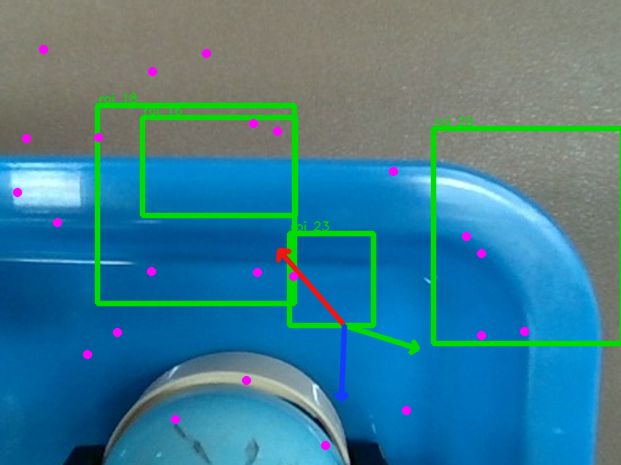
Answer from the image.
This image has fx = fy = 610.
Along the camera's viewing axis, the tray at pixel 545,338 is 12.0 cm out.
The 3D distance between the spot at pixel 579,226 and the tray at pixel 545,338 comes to 4.2 cm.
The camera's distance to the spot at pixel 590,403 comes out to 12.0 cm.
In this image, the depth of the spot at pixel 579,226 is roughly 14.9 cm.
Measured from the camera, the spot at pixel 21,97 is 15.0 cm away.
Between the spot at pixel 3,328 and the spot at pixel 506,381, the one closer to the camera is the spot at pixel 506,381.
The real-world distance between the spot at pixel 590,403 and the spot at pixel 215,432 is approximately 7.4 cm.
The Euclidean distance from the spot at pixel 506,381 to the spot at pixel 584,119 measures 6.6 cm.
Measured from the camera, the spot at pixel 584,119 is 14.8 cm away.
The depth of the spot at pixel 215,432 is 12.1 cm.
